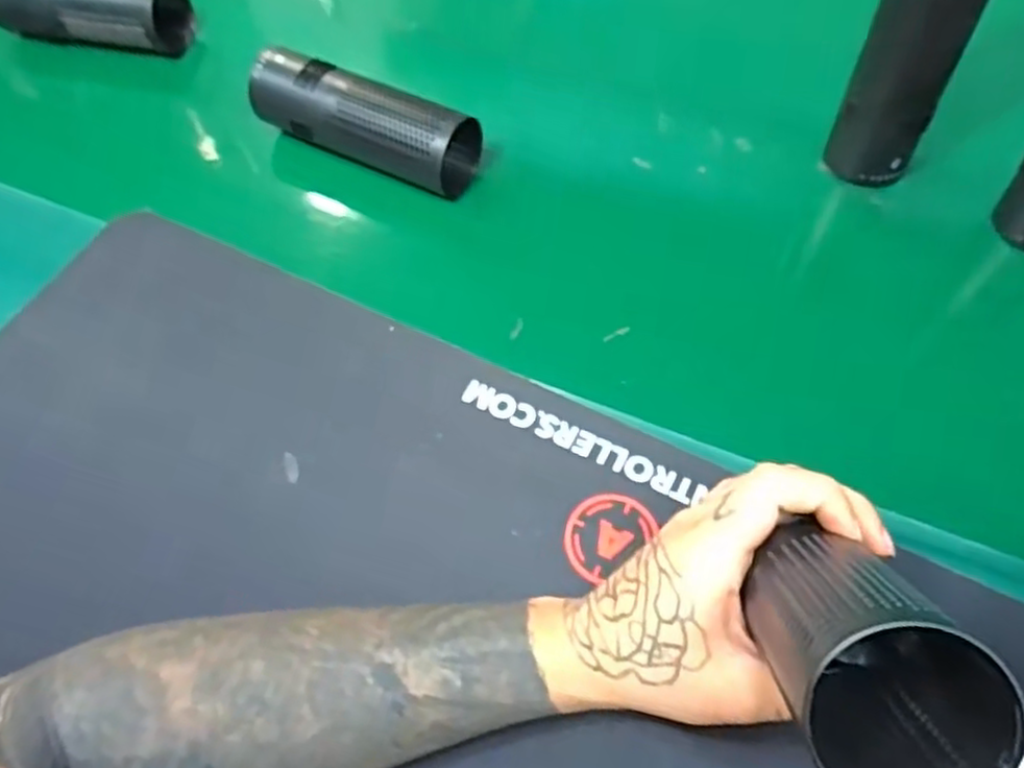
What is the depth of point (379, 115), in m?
0.50
